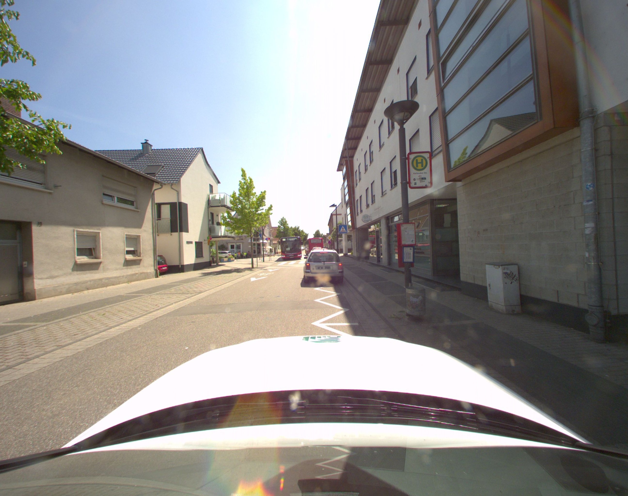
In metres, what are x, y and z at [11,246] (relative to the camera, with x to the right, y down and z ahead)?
(-10.41, 0.00, 7.98)

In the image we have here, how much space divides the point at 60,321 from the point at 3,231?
5.17 meters

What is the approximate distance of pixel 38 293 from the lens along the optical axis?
27.5 feet

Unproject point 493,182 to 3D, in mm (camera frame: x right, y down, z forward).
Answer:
(3956, -1431, 5318)

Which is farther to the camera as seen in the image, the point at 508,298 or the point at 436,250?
the point at 436,250

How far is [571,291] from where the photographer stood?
3776 mm

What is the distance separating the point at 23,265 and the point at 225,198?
51.6 ft

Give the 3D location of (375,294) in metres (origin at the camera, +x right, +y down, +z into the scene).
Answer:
(1.78, 1.47, 7.35)

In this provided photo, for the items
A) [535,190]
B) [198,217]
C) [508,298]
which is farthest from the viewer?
[198,217]

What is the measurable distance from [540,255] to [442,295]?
261cm

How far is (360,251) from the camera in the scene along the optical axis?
76.5ft

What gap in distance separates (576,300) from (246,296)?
761cm

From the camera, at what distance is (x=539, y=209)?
4234 mm

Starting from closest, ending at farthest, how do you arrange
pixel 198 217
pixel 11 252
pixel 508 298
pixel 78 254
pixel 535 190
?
pixel 535 190 < pixel 508 298 < pixel 11 252 < pixel 78 254 < pixel 198 217

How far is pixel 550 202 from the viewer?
404 centimetres

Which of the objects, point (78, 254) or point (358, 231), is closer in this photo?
point (78, 254)

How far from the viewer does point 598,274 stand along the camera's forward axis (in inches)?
134

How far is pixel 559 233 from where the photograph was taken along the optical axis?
12.9ft

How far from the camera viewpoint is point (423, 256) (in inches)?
399

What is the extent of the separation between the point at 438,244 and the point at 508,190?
4.69 meters

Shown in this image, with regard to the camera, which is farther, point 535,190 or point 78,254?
point 78,254

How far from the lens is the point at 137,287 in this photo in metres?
11.1

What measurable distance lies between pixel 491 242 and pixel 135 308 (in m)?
9.73
